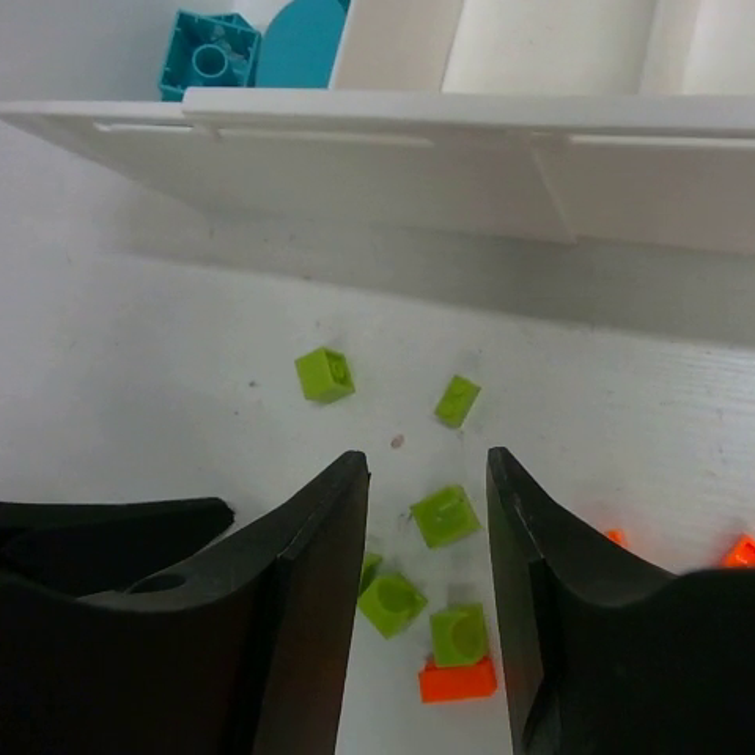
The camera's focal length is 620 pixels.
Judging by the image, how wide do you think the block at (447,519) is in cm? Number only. 1.8
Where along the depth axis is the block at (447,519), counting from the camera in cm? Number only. 20.1
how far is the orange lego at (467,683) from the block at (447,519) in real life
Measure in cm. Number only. 5.1
